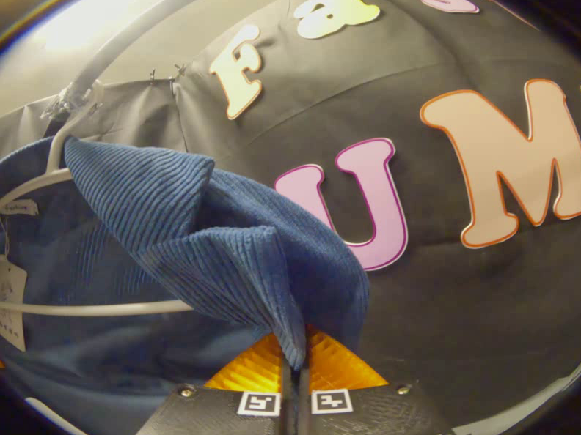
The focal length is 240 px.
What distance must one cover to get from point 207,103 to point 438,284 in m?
0.892

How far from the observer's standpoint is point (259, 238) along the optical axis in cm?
8.5

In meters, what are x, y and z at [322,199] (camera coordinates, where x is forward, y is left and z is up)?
(0.500, -0.068, 0.044)

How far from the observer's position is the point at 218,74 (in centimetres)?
64.7

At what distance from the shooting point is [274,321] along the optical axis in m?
0.094

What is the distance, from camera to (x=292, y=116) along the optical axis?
504mm

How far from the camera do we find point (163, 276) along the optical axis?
89 mm

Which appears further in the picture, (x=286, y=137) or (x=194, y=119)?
(x=194, y=119)

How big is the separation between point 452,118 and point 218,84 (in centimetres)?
70.2

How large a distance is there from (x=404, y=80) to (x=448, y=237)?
0.343 metres

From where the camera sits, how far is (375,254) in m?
0.446

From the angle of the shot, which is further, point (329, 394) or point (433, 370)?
point (433, 370)

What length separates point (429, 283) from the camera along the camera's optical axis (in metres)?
0.385

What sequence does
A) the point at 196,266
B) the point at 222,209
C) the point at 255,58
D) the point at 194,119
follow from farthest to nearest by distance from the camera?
the point at 194,119 > the point at 255,58 > the point at 222,209 > the point at 196,266

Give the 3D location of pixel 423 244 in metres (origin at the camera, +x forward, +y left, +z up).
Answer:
(0.386, -0.248, -0.055)

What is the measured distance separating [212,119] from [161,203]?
2.432 ft

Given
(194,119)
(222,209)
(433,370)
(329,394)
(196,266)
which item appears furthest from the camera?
(194,119)

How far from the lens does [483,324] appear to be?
0.309 metres

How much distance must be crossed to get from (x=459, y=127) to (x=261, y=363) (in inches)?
16.90

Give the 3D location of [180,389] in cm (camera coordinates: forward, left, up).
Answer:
(5.4, 3.9, -6.7)

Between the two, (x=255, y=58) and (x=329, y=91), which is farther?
(x=255, y=58)

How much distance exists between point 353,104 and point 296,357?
47.5 cm

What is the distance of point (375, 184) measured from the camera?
41.5cm
